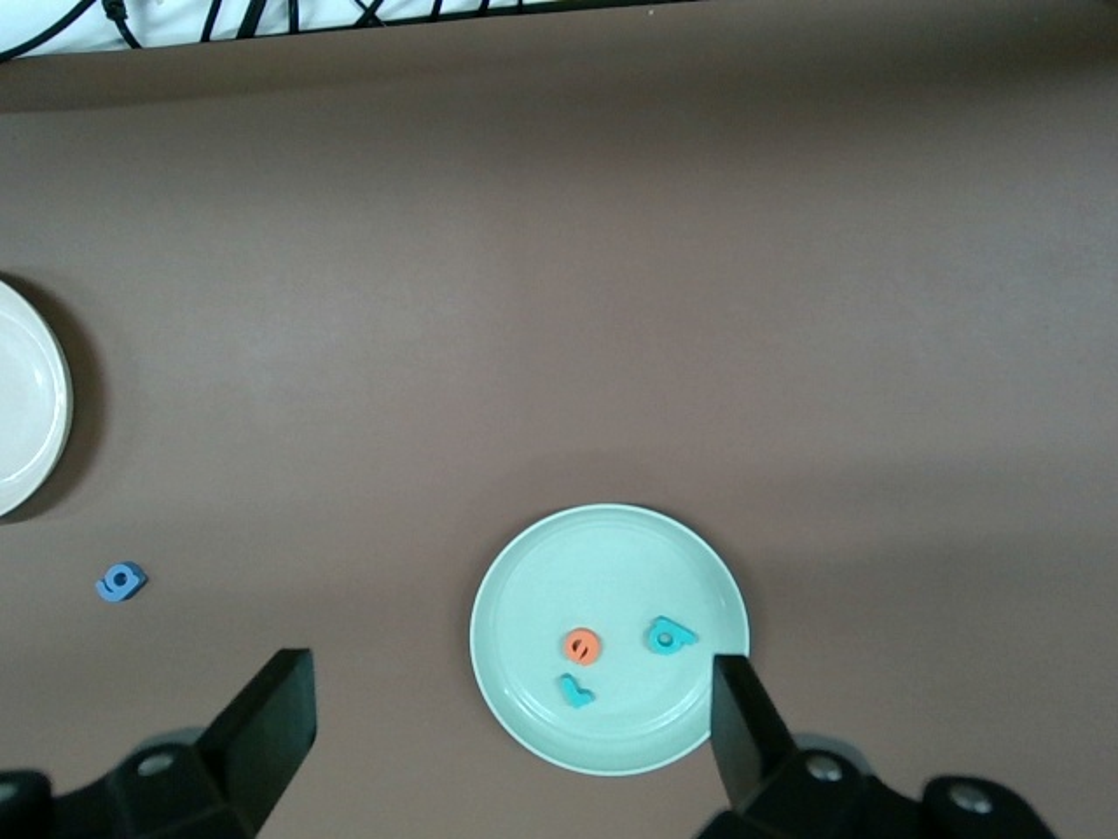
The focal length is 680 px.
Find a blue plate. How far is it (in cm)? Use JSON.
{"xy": [619, 572], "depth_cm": 49.5}
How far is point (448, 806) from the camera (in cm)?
52.0
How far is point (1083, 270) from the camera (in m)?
0.47
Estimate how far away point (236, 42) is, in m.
0.50
